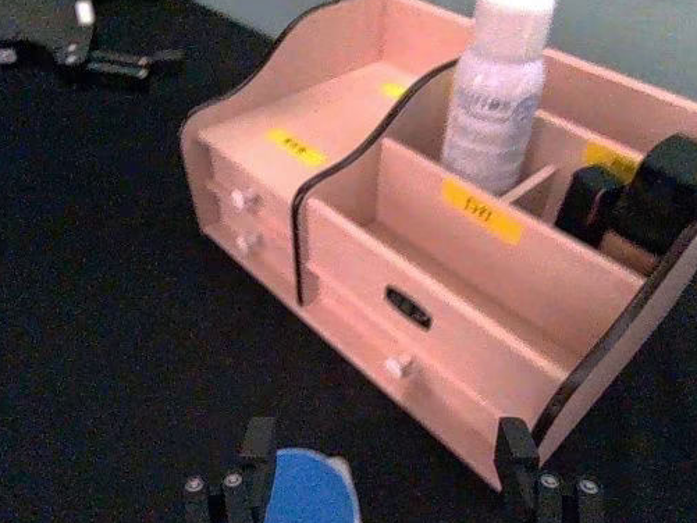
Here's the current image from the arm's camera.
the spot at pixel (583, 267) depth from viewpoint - 24.8 centimetres.
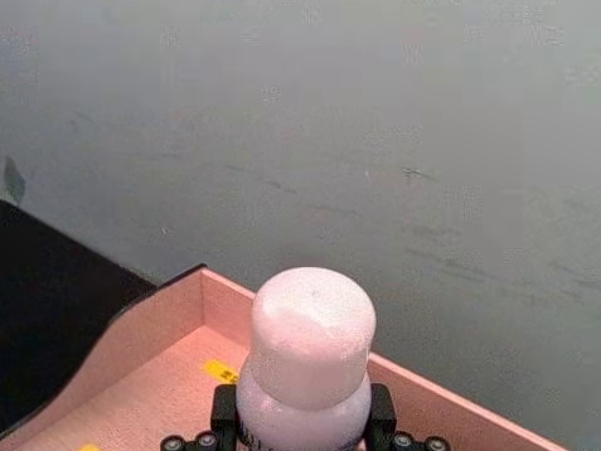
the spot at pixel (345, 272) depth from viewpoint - 42.2 centimetres.
